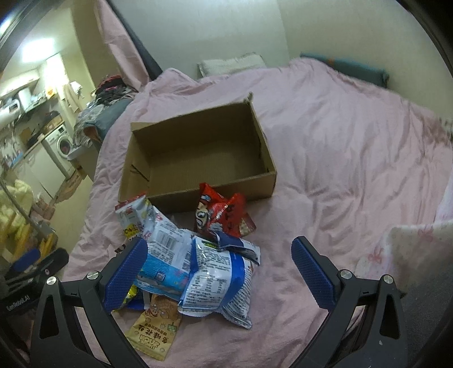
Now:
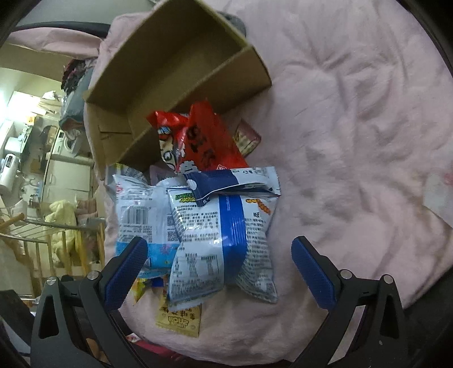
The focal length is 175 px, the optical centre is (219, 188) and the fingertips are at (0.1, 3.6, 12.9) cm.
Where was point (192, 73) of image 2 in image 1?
[219, 165]
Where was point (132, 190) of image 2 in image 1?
[169, 224]
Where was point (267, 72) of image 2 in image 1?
[274, 189]
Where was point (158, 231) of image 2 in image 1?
[178, 259]
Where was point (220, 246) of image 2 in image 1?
[230, 275]
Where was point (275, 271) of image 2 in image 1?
[251, 307]
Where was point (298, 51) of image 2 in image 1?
[296, 179]
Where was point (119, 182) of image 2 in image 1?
[159, 213]
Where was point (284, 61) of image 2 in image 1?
[285, 183]
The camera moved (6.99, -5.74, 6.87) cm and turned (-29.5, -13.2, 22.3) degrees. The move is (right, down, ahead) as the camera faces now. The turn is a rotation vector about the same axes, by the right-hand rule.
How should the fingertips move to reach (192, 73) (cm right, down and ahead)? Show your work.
Match in image 1: (219, 165)
Lens distortion: too large to triangulate
Depth by eye ≈ 23.4 cm
Right of the camera ≈ -4.3 cm
Down from the camera ≈ -18.5 cm
From the fingertips = (right, down, depth) - fingertips = (-4.3, -18.5, 23.4) - (0.1, 3.6, 12.9) = (-4.4, -22.1, 10.5) cm
Would the fingertips close on that exact spot? no
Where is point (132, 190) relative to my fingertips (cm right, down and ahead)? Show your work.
Match in image 1: (169, 224)
Lens distortion: small
Without the rotation = (169, 224) rotated by (29.5, 13.2, -22.3) degrees = (210, 142)
Disparity in x = 210 - 132 = 78 px
Pixels from centre = 210 - 219 = -9 px
Depth = (focal length * move right - pixels from centre * move ahead) / disparity = (175 * 6.99 - (-9) * 6.87) / 78 = (1223.25 - (-61.83)) / 78 = 1285.08 / 78 = 16.5 cm
Right of the camera ≈ -9.1 cm
Down from the camera ≈ 0.2 cm
From the fingertips = (right, down, depth) - fingertips = (-9.1, 0.2, 16.5) - (0.1, 3.6, 12.9) = (-9.2, -3.4, 3.6) cm
Would the fingertips close on that exact spot? no
